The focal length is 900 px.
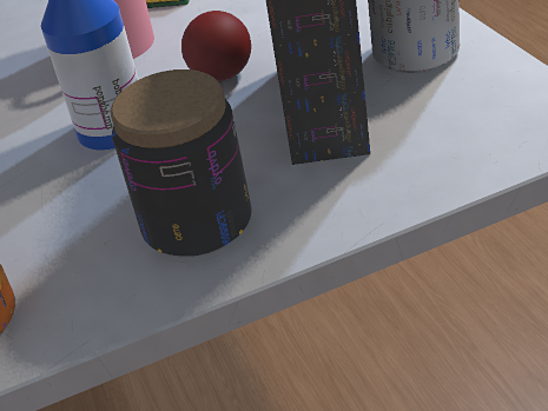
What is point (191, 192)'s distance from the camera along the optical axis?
2.064ft

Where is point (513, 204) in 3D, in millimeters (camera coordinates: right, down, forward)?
(179, -1, 695)

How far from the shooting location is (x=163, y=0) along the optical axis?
0.996m

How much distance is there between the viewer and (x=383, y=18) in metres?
0.795

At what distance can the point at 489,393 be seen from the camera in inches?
50.59

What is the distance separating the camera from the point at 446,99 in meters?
0.785

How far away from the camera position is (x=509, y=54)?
82.4cm

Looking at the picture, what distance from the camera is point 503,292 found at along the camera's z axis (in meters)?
1.425

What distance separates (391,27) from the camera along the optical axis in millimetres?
795

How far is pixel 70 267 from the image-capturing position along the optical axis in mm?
682

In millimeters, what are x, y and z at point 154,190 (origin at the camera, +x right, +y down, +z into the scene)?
(-84, -11, 629)

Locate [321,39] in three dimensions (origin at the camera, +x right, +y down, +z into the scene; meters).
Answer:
(0.035, -0.123, 0.669)
